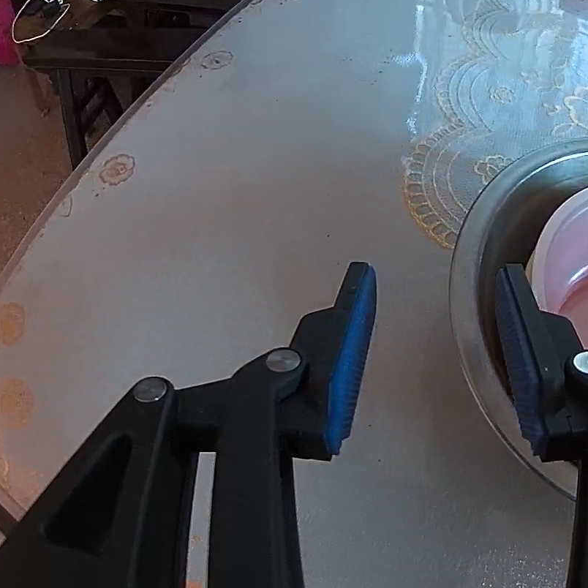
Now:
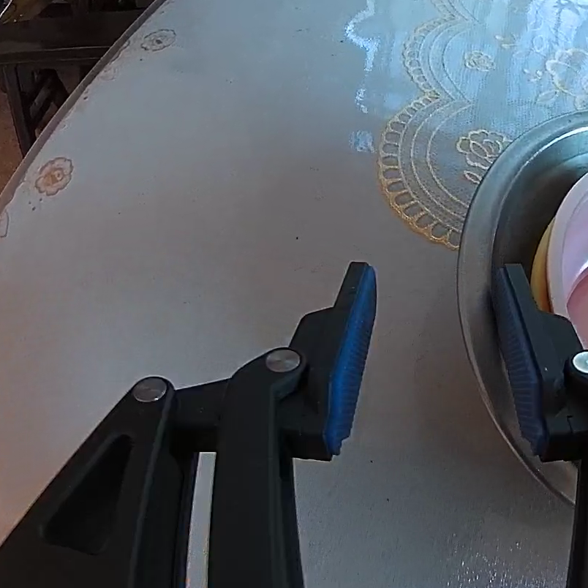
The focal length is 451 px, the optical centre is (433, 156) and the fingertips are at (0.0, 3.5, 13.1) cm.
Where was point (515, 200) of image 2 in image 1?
[507, 216]
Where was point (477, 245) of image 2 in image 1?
[468, 254]
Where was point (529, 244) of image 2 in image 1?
[520, 255]
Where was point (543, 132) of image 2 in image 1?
[540, 155]
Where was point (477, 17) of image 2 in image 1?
[505, 54]
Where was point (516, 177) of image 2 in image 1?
[509, 195]
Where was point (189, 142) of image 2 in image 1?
[240, 150]
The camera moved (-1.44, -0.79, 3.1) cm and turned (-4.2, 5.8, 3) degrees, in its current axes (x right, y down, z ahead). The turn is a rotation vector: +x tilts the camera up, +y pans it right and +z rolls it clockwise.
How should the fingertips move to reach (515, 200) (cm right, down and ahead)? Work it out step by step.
Match in image 1: (507, 216)
Lens distortion: small
Without the rotation = (507, 216) rotated by (4.2, -5.8, -3) degrees = (463, 179)
Parallax in x = 463 - 515 = -52 px
Pixels from centre = 463 - 433 = 30 px
Depth = (focal length * move right - pixels from centre * move ahead) / parallax = (451 * (-1.44) - 30 * 3.1) / (-52) = (-649.44 - 93) / (-52) = -742.44 / (-52) = 14.3 cm
Right of the camera = (x - centre x) * depth / focal length = (515 - 433) * 14.3 / 451 = 2.6 cm
Down from the camera = (y - centre y) * depth / focal length = (200 - 156) * 14.3 / 451 = 1.4 cm
Offset = (right, down, depth) - fingertips = (2.6, 1.4, 14.3) - (0.0, 3.5, 13.1) = (2.6, -2.1, 1.2) cm
Between the fingers? no
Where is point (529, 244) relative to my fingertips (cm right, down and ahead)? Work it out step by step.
Match in image 1: (520, 255)
Lens distortion: small
Without the rotation = (520, 255) rotated by (4.2, -5.8, -3) degrees = (477, 216)
Parallax in x = 477 - 529 = -52 px
Pixels from centre = 477 - 433 = 44 px
Depth = (focal length * move right - pixels from centre * move ahead) / parallax = (451 * (-1.44) - 44 * 3.1) / (-52) = (-649.44 - 136.4) / (-52) = -785.84 / (-52) = 15.1 cm
Right of the camera = (x - centre x) * depth / focal length = (529 - 433) * 15.1 / 451 = 3.2 cm
Down from the camera = (y - centre y) * depth / focal length = (244 - 156) * 15.1 / 451 = 2.9 cm
Offset = (right, down, depth) - fingertips = (3.2, 2.9, 15.1) - (0.0, 3.5, 13.1) = (3.2, -0.6, 2.0) cm
Between the fingers? no
